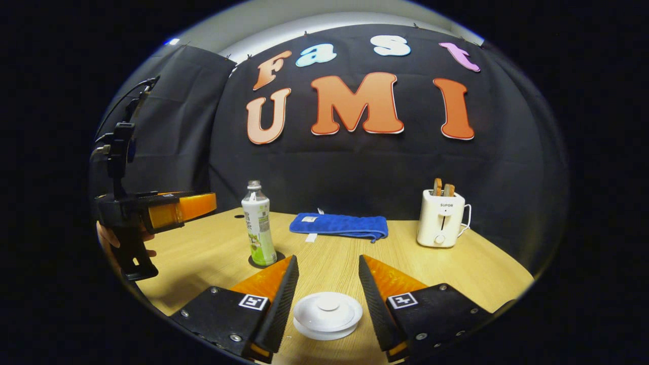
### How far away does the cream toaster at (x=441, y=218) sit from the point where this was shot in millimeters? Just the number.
350

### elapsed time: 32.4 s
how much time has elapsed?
32.4 s

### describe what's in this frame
A fisheye view of a wooden table with a bottle, a folded blue cloth, a white toaster and a round white item between two gripper fingers, with letters on a black curtain behind.

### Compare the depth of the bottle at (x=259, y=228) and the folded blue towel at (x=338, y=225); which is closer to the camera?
bottle

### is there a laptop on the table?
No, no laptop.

